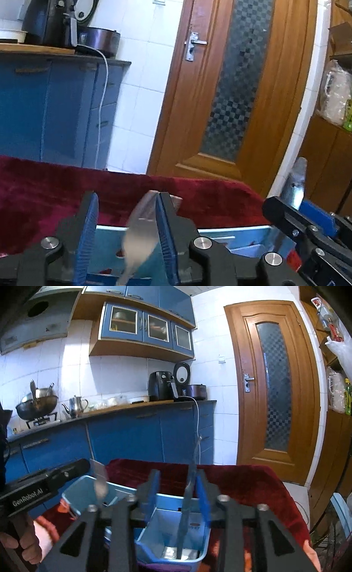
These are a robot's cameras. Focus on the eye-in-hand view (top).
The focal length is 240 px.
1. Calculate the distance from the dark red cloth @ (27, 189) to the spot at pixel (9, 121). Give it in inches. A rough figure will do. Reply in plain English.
I get 16 in.
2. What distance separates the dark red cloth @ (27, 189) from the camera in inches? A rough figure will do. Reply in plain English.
Approximately 12 in.
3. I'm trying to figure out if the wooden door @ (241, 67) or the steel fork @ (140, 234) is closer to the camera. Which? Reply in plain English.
Going with the steel fork.
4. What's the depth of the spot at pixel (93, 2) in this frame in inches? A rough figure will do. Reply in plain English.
I'd estimate 50 in.
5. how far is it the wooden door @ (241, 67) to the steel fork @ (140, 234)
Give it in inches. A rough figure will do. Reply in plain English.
approx 54 in
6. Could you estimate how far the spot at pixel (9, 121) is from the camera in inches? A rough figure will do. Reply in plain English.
Depth: 22 in.
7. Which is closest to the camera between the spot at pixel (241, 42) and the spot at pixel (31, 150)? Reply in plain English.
The spot at pixel (31, 150) is nearer the lens.
